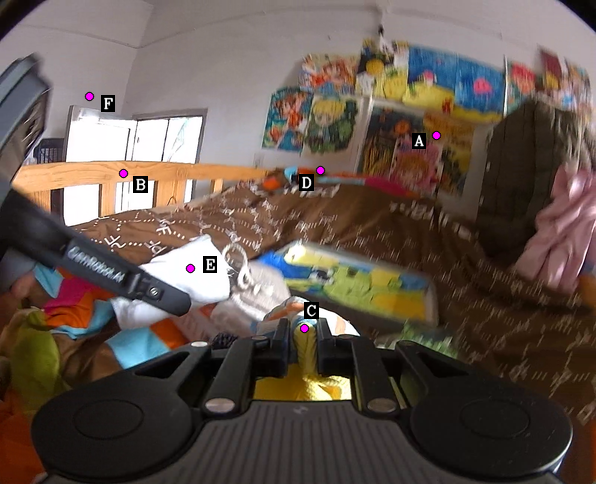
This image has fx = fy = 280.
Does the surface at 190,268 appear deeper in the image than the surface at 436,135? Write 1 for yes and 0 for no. 0
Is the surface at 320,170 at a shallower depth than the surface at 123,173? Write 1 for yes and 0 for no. 0
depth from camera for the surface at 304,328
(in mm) 119 millimetres or so.
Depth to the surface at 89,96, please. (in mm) Depth: 1519 millimetres.
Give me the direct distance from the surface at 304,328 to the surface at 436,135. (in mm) ~1311 millimetres
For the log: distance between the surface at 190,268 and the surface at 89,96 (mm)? Roughly 2579 millimetres.
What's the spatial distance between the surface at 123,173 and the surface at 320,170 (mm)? Around 987 millimetres.
